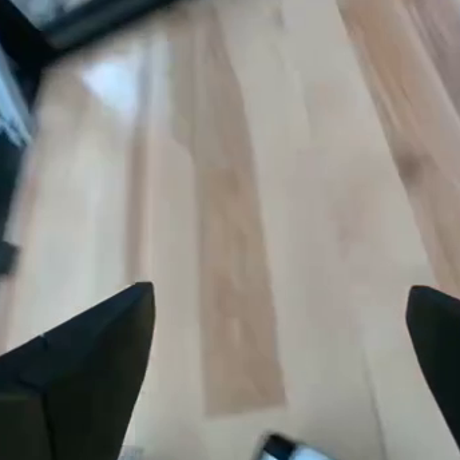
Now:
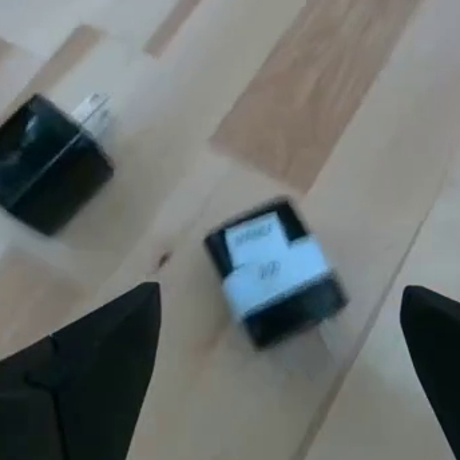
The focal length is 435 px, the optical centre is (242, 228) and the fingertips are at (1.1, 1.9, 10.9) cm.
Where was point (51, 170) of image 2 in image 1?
out of view
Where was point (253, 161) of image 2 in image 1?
[241, 408]
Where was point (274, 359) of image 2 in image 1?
out of view
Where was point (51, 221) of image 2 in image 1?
out of view
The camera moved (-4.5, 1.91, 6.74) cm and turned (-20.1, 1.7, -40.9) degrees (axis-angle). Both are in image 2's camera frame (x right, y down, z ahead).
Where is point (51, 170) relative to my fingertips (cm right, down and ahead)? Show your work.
Same point in image 1: out of view, so can't triangulate
Estimated depth ≈ 14.7 cm
Right of the camera = (x - centre x) · depth / focal length = (51 - 242) · 14.7 / 435 = -6.5 cm
Down from the camera = (y - centre y) · depth / focal length = (170 - 228) · 14.7 / 435 = -2.0 cm
From the fingertips = (right, down, depth) - fingertips = (-6.5, -2.0, 14.7) - (1.1, 1.9, 10.9) = (-7.6, -3.9, 3.8) cm
Would the fingertips close on that exact spot? no
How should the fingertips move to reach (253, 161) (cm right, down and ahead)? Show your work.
Same point in image 1: (241, 408)
Lens distortion: small
With the camera's turn undone = (241, 408) rotated by (20.1, -1.7, 40.9) degrees = (170, 213)
Disparity in x = 170 - 253 = -83 px
Pixels from centre = 170 - 242 = -72 px
Depth = (focal length · move right - pixels from centre · move ahead) / disparity = (435 · (-4.5) - (-72) · 6.74) / (-83) = (-1957.5 - (-485.28)) / (-83) = -1472.22 / (-83) = 17.7 cm
Right of the camera = (x - centre x) · depth / focal length = (253 - 242) · 17.7 / 435 = 0.4 cm
Down from the camera = (y - centre y) · depth / focal length = (161 - 228) · 17.7 / 435 = -2.7 cm
From the fingertips = (right, down, depth) - fingertips = (0.4, -2.7, 17.7) - (1.1, 1.9, 10.9) = (-0.7, -4.6, 6.8) cm
Would the fingertips close on that exact spot? no
